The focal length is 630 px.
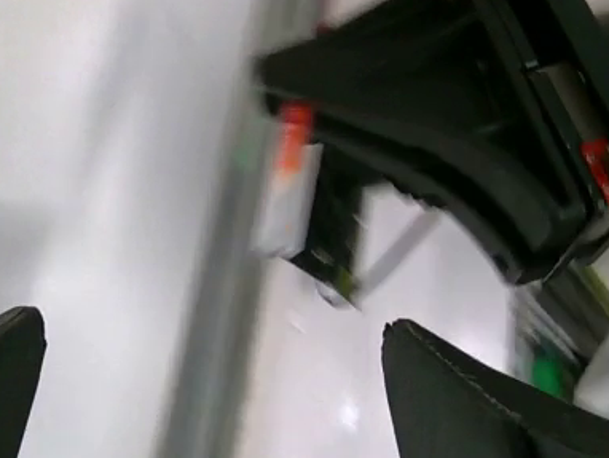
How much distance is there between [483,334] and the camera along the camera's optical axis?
0.793 m

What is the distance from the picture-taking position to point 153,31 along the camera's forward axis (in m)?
0.401

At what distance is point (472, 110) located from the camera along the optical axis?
8.29 inches

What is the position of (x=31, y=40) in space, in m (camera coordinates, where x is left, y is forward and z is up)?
(0.146, 0.324, 0.101)

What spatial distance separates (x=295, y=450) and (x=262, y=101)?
0.310 m

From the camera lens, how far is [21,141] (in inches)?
12.30

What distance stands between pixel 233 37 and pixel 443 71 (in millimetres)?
281

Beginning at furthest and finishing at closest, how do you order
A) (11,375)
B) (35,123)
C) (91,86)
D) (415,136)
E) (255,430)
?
1. (255,430)
2. (91,86)
3. (35,123)
4. (415,136)
5. (11,375)

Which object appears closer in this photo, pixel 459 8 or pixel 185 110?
pixel 459 8

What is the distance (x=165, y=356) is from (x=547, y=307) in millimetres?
699

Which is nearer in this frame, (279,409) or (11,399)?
(11,399)

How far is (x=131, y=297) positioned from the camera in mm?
360

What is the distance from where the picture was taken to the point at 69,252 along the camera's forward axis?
1.077 ft

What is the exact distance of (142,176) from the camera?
37.8 centimetres

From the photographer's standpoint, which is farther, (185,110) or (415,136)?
(185,110)

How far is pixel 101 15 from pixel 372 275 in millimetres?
330

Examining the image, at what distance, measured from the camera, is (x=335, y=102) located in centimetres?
21.9

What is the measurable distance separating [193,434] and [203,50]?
259 millimetres

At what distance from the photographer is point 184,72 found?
418 mm

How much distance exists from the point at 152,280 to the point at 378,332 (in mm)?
273

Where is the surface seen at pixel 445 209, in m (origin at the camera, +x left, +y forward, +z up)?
(-0.051, 0.237, 0.007)

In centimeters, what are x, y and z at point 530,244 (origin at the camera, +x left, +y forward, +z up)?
(-6.8, 20.0, -0.5)

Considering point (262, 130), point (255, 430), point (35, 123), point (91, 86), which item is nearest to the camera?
point (35, 123)
